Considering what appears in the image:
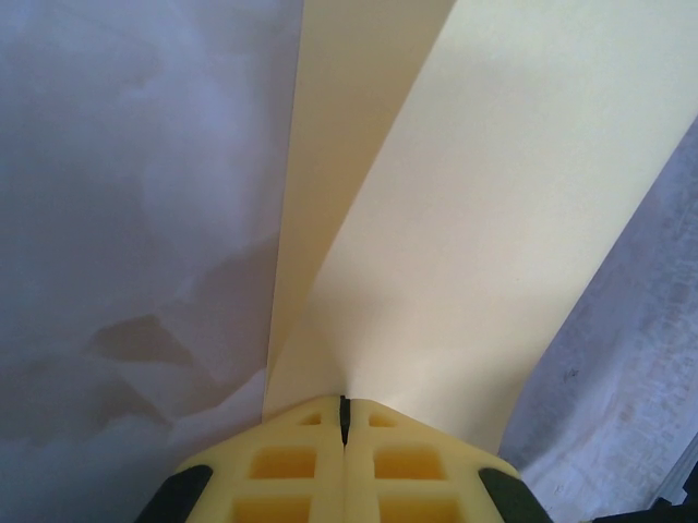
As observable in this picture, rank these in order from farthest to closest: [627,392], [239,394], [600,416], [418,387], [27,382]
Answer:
[627,392] → [600,416] → [418,387] → [239,394] → [27,382]

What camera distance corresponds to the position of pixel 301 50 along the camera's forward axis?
69 mm

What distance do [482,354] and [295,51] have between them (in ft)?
0.306

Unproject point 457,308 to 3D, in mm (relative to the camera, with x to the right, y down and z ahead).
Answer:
(28, 11, 106)

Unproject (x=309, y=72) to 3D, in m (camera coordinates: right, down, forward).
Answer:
(-0.005, -0.031, 0.070)

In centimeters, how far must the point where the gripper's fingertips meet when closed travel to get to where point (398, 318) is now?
2.5

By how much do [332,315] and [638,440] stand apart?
0.322 metres

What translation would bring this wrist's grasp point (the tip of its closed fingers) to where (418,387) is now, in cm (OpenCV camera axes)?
(1.9, -0.3, 1.5)

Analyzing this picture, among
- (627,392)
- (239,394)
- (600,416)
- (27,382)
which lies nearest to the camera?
(27,382)

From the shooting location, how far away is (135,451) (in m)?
0.068

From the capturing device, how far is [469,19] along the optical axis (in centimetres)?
7.5

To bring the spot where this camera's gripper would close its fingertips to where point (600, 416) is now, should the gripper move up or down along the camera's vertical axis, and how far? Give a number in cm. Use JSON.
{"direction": "down", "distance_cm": 4.7}

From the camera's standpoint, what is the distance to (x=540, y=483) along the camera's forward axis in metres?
0.192

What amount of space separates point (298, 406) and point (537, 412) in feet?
0.406

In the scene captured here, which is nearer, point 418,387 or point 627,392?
point 418,387

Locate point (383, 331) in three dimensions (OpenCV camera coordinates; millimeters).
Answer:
(9, 14, 92)

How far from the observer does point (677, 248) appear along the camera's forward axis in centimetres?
24.5

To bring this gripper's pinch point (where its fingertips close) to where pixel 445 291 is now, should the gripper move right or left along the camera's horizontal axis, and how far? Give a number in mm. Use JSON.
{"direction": "right", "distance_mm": 23}

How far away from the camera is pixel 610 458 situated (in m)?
0.261

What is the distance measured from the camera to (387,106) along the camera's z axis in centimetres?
7.4

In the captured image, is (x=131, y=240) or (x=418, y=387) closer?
(x=131, y=240)

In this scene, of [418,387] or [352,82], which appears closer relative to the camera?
[352,82]

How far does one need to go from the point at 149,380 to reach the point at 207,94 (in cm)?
4.5

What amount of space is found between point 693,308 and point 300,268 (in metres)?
0.353

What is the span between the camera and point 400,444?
0.072 metres

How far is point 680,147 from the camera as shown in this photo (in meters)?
0.205
